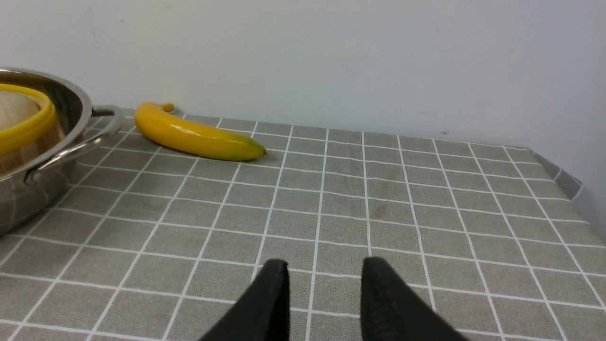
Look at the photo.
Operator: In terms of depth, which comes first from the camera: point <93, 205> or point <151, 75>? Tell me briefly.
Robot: Between point <151, 75> and point <93, 205>, the nearer to the camera turns out to be point <93, 205>.
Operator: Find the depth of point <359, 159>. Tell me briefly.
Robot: From where the picture was taken, point <359, 159> is about 52.8 centimetres away.
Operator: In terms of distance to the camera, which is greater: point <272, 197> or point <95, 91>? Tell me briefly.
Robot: Of the two, point <272, 197> and point <95, 91>, the farther is point <95, 91>.
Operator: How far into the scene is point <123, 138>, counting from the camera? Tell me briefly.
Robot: From where the picture was taken, point <123, 138> is about 53.2 centimetres away.
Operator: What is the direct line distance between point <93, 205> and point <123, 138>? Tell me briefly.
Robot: The distance separating point <93, 205> and point <123, 138> is roughly 14.5 centimetres.
